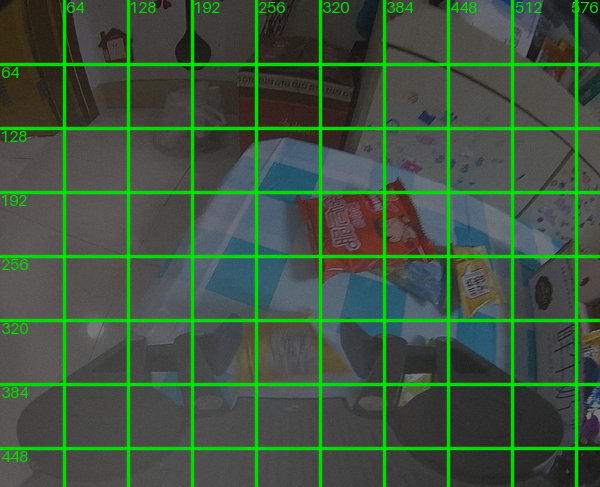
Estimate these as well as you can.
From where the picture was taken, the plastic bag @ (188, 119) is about 22 inches away.
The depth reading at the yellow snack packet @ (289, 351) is 7 inches.
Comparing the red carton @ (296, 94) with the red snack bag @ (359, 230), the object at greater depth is the red carton.
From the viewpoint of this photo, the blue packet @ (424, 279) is 8 inches away.
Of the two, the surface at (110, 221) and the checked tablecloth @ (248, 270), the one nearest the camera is the checked tablecloth @ (248, 270).
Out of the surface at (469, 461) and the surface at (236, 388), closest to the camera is the surface at (469, 461).
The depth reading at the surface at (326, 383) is 7 inches.
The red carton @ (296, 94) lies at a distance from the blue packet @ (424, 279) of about 15 inches.
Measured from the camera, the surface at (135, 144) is 28 inches away.
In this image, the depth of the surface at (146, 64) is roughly 26 inches.
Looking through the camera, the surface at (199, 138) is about 24 inches away.
